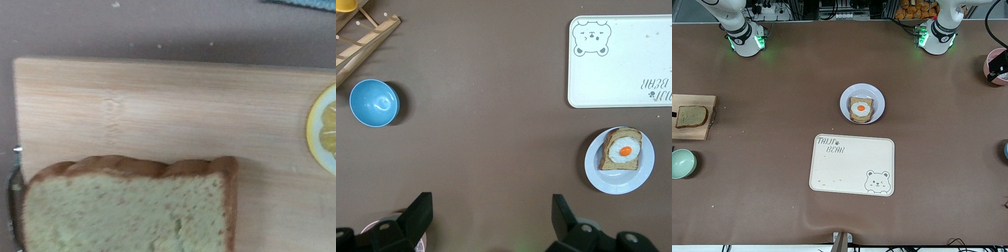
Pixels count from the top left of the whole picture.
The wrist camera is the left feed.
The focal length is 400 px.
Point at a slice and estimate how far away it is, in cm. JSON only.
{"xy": [129, 239], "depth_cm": 25.1}
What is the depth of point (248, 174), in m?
0.231
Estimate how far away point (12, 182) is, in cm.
30.7
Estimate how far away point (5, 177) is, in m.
0.309
